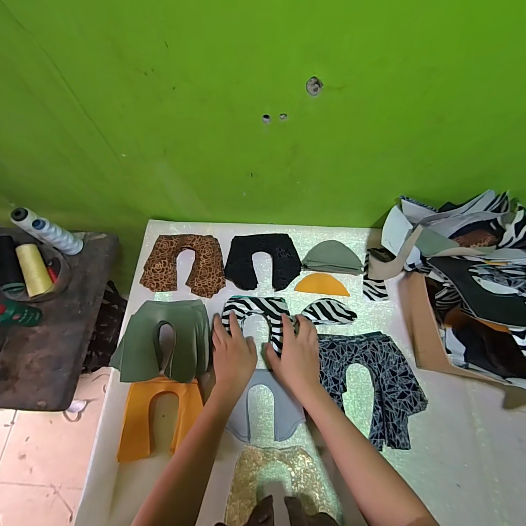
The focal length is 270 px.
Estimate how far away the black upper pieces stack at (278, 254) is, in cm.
60.1
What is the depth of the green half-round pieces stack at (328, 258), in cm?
59.1
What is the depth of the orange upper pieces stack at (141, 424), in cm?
49.3
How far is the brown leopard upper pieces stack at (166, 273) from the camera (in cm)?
60.2
